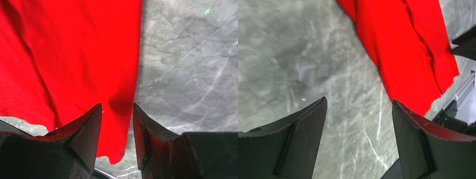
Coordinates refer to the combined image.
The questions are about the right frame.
The shirt at x=405, y=38: how far in front of the fingers, along the direction the hand points?
162 millimeters
